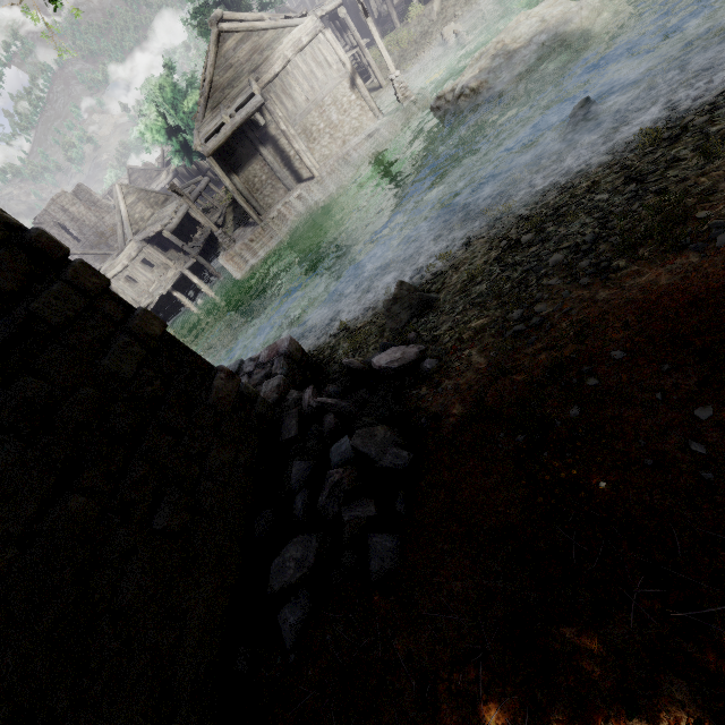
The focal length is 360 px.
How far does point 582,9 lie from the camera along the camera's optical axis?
12.7 metres

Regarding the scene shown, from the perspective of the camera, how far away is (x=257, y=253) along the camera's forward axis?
78.6ft

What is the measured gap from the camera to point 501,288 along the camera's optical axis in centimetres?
602

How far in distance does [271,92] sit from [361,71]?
11.5 metres

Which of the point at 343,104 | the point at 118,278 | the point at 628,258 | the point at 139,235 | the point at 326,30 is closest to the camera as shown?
the point at 628,258

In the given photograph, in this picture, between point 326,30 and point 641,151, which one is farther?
point 326,30

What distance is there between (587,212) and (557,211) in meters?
0.84

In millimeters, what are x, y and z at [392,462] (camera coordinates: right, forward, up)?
(354, 4270, -1181)

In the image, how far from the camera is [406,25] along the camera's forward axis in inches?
1093

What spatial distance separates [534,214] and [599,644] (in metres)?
6.81

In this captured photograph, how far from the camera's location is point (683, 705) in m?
2.00

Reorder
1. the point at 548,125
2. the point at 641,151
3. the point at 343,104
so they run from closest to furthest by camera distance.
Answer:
the point at 641,151 < the point at 548,125 < the point at 343,104

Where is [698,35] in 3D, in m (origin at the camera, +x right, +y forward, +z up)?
(8.35, 9.01, 8.12)

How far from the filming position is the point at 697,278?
11.8 ft

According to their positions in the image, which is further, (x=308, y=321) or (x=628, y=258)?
(x=308, y=321)

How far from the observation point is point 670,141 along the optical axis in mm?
6137

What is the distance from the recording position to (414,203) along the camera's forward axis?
14055 mm

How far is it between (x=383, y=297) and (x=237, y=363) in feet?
13.3

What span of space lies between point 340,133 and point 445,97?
32.4ft

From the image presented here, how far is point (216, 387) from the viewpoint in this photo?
507 centimetres

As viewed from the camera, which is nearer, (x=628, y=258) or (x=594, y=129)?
(x=628, y=258)

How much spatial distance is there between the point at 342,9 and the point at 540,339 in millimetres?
29687

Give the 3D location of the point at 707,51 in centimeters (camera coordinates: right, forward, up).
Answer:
(763, 802, 688)
